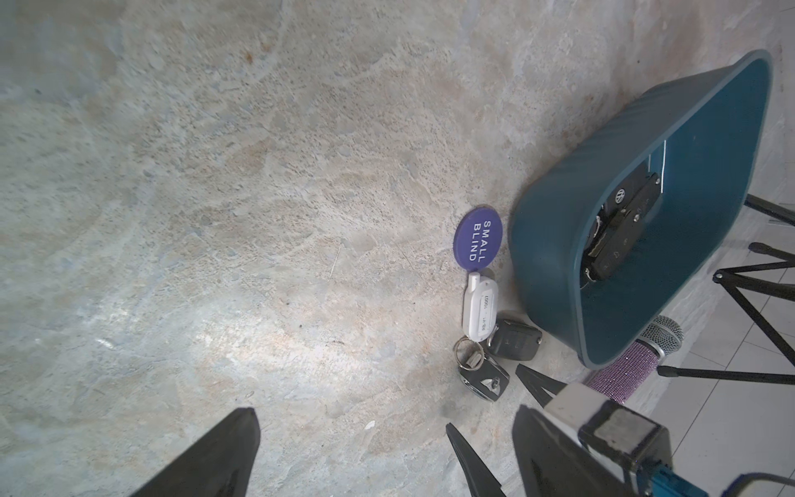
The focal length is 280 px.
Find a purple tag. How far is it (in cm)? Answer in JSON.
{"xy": [478, 233], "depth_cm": 21.1}
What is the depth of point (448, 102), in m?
0.172
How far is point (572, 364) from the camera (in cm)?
35.0
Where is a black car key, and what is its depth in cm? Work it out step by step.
Position in the image: (514, 340)
Endpoints: (509, 359), (518, 322)
Size in pixels = √((518 − 509)² + (359 − 322)²) = 38 px
Actual size ≈ 3.4 cm
Distance = focal length × actual size ÷ size in pixels = 280 × 3.4 ÷ 38 = 25.1 cm
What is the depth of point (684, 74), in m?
0.277
